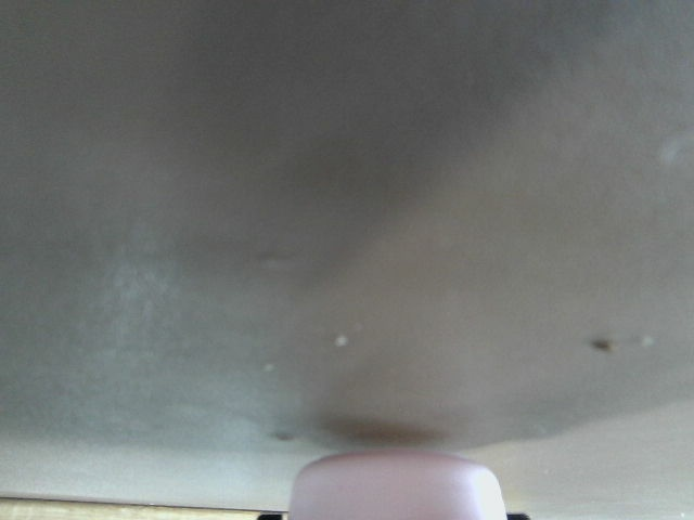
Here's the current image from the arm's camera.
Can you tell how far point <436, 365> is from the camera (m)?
Estimated at 0.089 m.
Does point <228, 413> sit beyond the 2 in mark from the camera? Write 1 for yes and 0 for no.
1
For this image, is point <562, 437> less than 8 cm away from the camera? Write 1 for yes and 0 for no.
0
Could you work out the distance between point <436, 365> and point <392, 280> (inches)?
Somewhere around 1.3 in.
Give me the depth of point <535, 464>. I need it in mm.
Roughly 178 mm.
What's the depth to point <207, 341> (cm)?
I'd estimate 8.0 cm.
